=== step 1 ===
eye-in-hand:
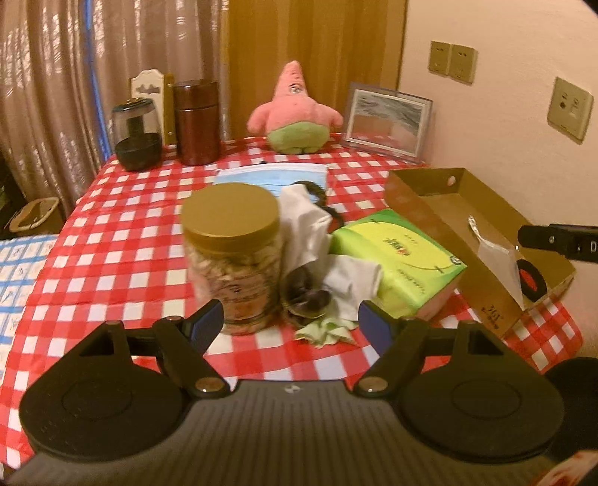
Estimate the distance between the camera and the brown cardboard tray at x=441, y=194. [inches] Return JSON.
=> {"result_in": 20.7}
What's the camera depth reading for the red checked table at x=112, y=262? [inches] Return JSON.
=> {"result_in": 13.9}
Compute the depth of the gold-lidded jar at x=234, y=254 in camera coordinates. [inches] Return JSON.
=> {"result_in": 8.8}
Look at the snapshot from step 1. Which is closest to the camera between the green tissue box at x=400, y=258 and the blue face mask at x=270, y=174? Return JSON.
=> {"result": "green tissue box"}
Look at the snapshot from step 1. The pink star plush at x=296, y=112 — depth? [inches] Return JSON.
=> {"result_in": 22.8}
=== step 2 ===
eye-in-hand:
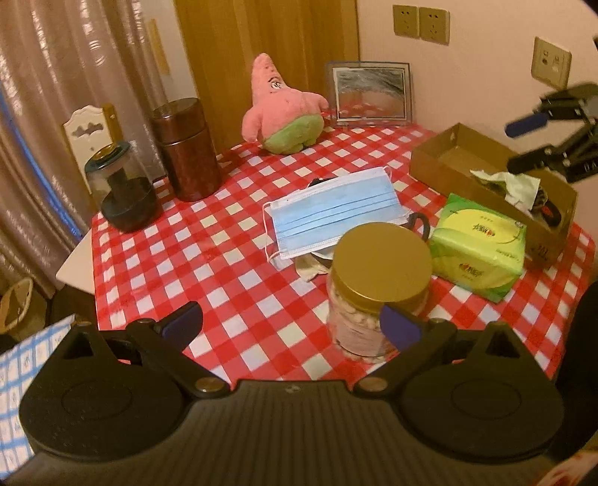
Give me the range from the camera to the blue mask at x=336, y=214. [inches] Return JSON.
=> {"result_in": 14.0}
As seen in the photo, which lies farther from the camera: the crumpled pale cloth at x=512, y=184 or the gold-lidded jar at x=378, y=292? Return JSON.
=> {"result": "crumpled pale cloth"}
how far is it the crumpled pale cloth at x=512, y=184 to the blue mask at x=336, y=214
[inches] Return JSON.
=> {"result_in": 14.6}
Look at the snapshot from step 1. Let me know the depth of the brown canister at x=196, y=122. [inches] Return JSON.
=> {"result_in": 21.5}
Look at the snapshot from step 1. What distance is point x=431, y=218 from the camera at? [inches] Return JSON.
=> {"result_in": 14.6}
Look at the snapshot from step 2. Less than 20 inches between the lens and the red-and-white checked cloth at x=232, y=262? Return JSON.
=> {"result": true}
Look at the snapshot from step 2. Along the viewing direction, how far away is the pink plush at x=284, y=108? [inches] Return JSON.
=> {"result_in": 21.1}
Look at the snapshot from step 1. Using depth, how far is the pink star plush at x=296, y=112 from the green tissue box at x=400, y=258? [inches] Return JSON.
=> {"result_in": 17.6}
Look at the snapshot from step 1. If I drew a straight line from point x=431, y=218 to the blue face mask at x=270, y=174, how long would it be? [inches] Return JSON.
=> {"result_in": 9.6}
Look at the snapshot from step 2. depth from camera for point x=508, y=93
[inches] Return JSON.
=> {"result_in": 15.3}
